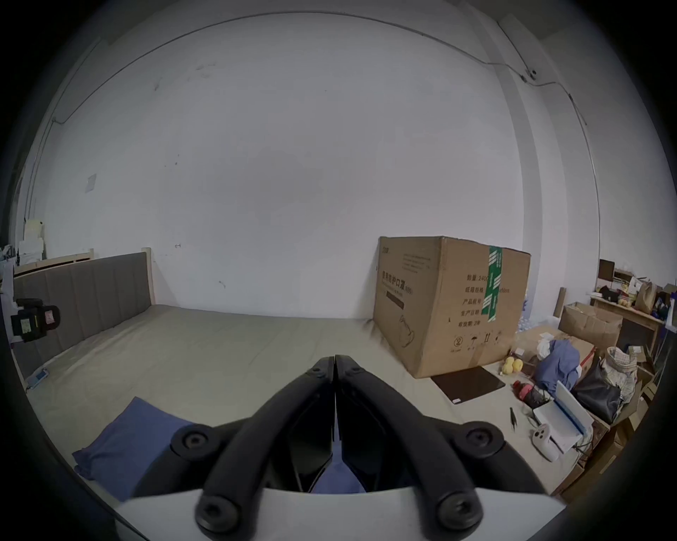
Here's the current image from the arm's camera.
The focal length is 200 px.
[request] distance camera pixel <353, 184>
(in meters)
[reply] About 1.066 meters from the camera.
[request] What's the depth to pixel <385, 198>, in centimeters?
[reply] 109.5 centimeters or so.
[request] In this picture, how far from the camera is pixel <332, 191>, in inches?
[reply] About 41.8 inches.
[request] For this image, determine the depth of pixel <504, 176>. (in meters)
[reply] I'd say 1.126 meters.
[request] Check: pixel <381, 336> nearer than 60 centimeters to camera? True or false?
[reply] False
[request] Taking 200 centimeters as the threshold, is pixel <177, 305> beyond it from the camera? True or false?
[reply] False
